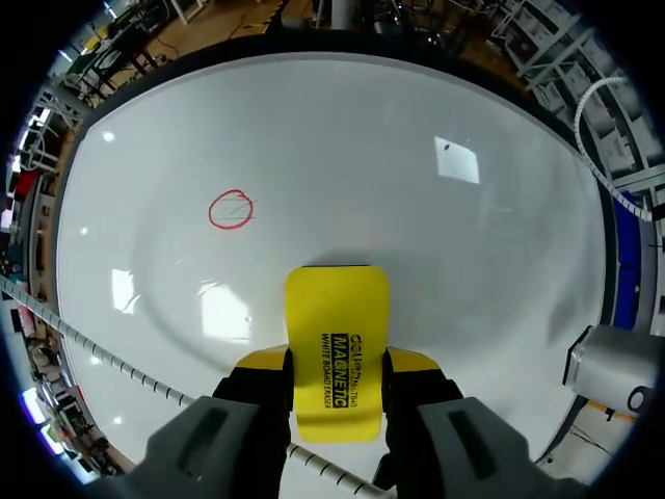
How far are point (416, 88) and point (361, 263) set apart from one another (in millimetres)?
151

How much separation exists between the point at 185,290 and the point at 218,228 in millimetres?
51

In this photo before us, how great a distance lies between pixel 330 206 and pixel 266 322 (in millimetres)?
81

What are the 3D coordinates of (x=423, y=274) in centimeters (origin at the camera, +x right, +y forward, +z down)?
(5.3, 12.9, 1.3)

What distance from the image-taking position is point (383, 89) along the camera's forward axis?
0.133 m

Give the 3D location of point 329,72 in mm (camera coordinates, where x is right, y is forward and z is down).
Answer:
(-7, 132, -148)

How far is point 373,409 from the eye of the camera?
0.298 ft

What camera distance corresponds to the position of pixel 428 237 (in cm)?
13.0

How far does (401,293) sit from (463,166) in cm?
10.3

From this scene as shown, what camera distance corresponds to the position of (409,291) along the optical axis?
0.420 ft

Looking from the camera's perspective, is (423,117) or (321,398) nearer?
(321,398)

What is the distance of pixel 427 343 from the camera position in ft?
0.417

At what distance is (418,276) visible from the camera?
0.129 metres

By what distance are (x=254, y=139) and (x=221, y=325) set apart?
0.418 feet

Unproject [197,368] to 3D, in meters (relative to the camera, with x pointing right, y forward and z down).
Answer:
(-0.103, 0.121, 0.084)

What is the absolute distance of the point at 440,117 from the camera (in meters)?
0.134

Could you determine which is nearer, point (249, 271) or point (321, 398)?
point (321, 398)

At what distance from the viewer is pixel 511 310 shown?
0.427 feet

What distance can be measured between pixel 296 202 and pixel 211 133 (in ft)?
0.310

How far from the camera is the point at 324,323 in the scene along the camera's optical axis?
94 mm

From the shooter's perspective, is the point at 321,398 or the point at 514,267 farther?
the point at 514,267
